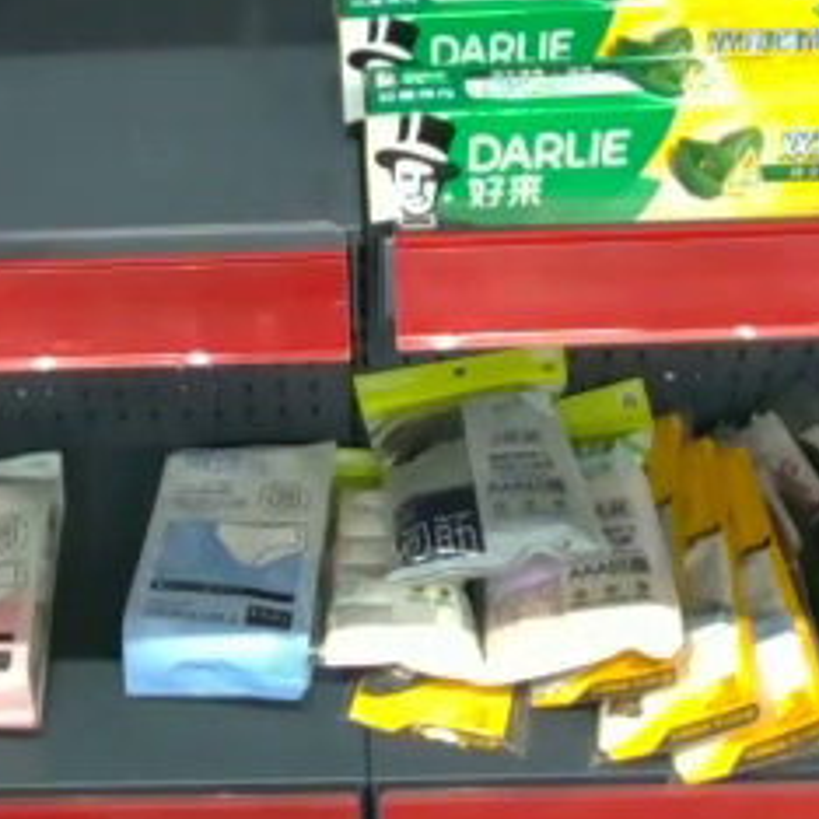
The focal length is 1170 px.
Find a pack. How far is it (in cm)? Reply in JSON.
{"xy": [222, 603], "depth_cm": 75.1}
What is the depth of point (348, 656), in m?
0.73
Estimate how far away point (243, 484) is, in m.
0.83
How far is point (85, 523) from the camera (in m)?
0.85
